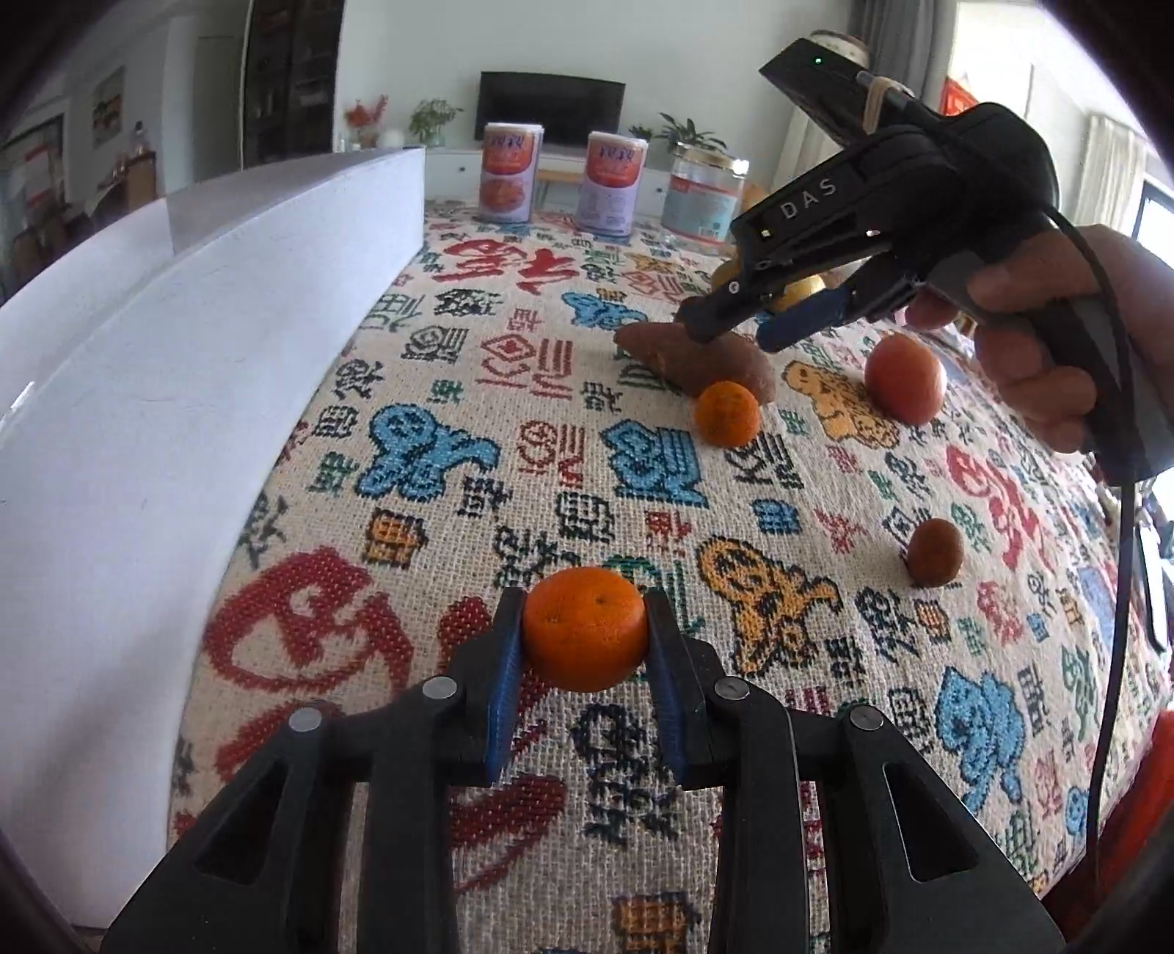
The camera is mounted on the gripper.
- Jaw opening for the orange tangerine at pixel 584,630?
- 2.9 centimeters
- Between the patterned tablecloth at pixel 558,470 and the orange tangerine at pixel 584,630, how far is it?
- 9.3 centimeters
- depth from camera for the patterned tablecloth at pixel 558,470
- 18.0 centimeters
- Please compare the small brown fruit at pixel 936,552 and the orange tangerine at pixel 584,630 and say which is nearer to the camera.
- the orange tangerine
